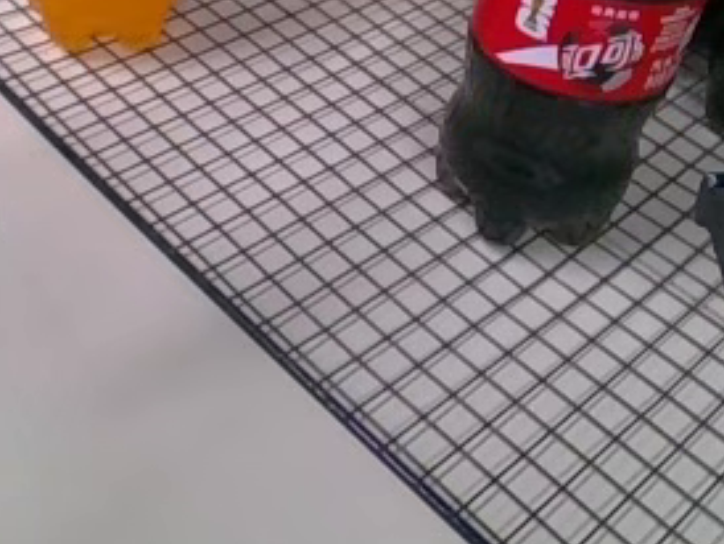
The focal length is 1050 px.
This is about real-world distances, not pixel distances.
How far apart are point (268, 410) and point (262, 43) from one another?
0.178 m

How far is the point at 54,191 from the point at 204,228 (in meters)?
0.051

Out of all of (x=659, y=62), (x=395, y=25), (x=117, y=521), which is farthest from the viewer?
(x=395, y=25)

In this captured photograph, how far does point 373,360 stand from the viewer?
0.311 metres

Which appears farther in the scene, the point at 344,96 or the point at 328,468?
the point at 344,96

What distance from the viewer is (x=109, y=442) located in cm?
27.5

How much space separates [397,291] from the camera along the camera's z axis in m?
0.331

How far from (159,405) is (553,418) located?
0.364 feet

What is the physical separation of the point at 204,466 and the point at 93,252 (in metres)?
0.082

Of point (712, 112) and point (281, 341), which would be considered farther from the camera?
point (712, 112)

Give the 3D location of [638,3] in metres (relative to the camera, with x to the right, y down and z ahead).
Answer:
(0.074, -0.072, 0.283)

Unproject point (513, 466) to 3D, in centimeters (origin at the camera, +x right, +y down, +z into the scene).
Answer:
(4.0, 5.1, 29.0)

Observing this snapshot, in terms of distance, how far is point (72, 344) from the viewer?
0.965ft

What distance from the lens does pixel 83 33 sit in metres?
0.374

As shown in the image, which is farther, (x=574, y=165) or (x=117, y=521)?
(x=574, y=165)

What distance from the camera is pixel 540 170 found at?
1.065 ft

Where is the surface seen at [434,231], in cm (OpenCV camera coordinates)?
(2.4, -1.4, 35.4)

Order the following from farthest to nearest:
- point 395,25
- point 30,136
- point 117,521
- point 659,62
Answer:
1. point 395,25
2. point 30,136
3. point 659,62
4. point 117,521

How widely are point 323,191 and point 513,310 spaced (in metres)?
0.075

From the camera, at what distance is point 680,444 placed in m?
0.309

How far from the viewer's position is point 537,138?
1.038ft

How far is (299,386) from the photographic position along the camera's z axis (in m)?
0.298

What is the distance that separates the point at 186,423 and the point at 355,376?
0.169 ft
